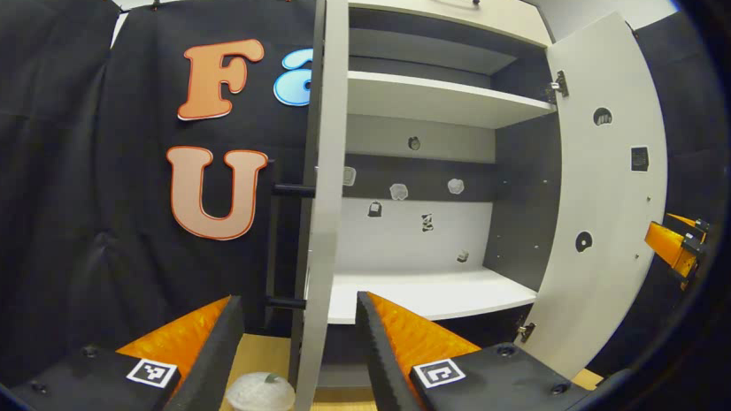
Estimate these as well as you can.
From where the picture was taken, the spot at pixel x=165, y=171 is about 268 mm away.
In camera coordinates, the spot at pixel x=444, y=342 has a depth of 99 mm.
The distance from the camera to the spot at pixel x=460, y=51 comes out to 232 mm.
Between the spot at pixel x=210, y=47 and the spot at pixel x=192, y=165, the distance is 177 mm.
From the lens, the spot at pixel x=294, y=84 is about 304 mm away.
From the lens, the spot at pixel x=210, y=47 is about 260 mm away.
